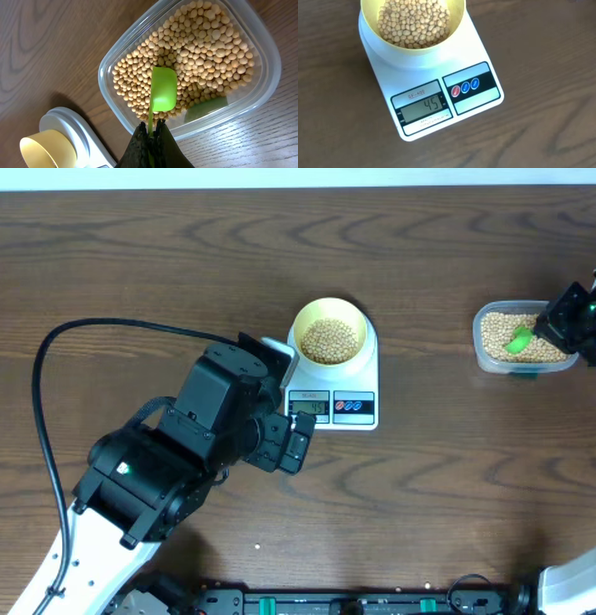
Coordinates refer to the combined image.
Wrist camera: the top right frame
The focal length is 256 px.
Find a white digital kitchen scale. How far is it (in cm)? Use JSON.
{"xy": [481, 106], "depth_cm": 34.2}
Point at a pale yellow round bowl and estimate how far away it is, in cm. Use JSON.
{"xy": [369, 0], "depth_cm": 29.3}
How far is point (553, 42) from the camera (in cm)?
39.0
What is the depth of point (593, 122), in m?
0.373
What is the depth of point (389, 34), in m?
0.310
